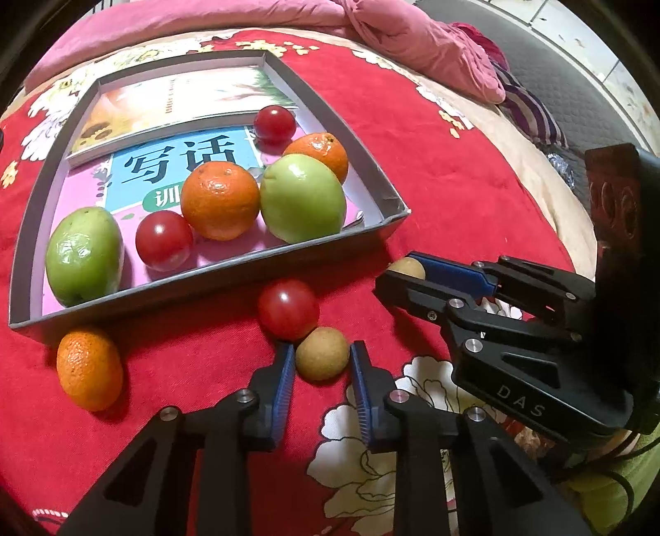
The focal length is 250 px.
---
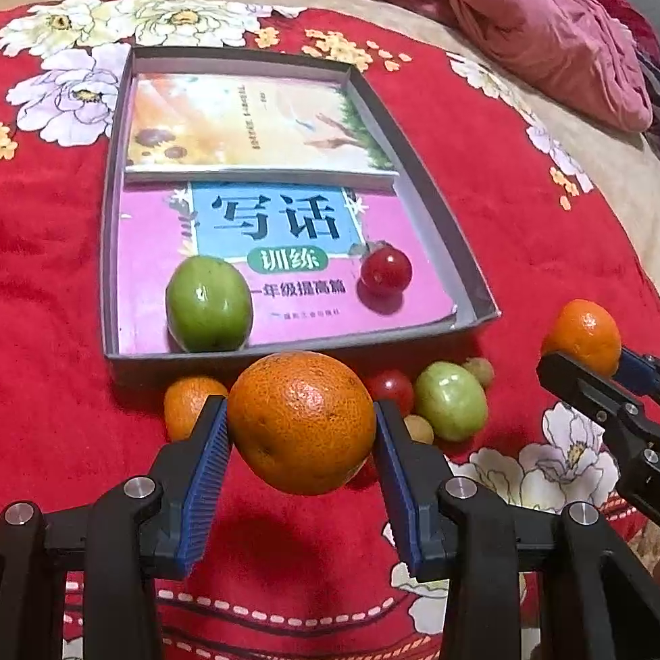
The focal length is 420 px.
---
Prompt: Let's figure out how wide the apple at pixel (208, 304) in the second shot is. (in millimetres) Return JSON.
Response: {"value_mm": 42}

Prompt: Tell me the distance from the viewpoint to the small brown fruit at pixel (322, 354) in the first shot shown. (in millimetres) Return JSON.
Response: {"value_mm": 112}

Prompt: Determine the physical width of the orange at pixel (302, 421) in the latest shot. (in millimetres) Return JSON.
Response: {"value_mm": 40}

